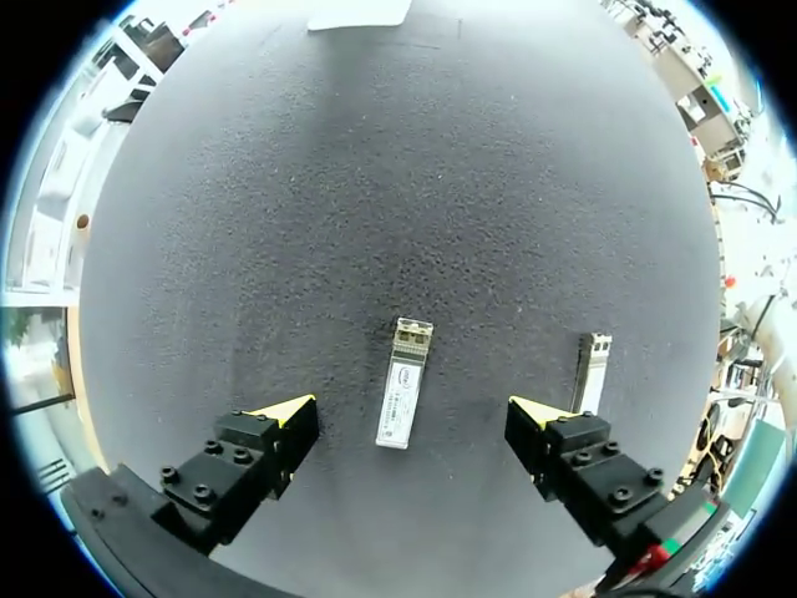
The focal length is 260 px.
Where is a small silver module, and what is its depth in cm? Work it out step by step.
Pixel: (414, 335)
Opposite edges: (386, 380), (419, 387)
Apparent size = √((419 - 386)² + (387 - 380)²) = 34 px
Actual size ≈ 1.3 cm
Depth = focal length × actual size / apparent size = 260 × 1.3 / 34 = 9.9 cm
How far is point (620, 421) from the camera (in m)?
0.113
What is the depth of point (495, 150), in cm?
11.3
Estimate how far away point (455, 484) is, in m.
0.106
